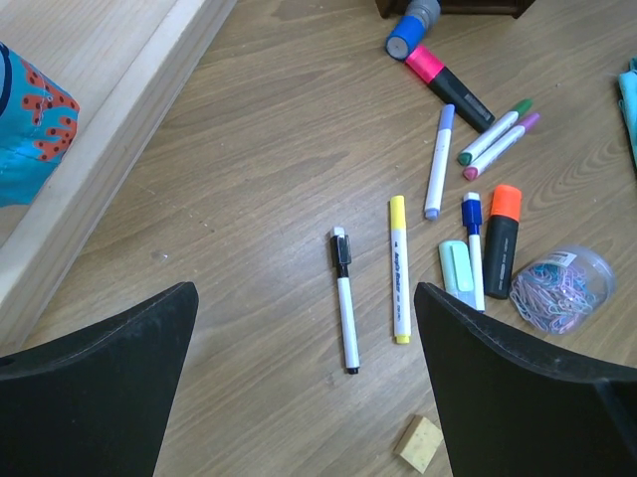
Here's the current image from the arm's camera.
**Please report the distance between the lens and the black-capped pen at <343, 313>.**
29.3 centimetres.

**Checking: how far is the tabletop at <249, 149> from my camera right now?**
31.8 centimetres.

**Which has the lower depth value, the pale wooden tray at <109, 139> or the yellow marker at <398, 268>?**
The pale wooden tray.

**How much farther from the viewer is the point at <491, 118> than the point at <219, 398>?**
12.4 centimetres.

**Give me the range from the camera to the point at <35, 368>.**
7.2 centimetres.

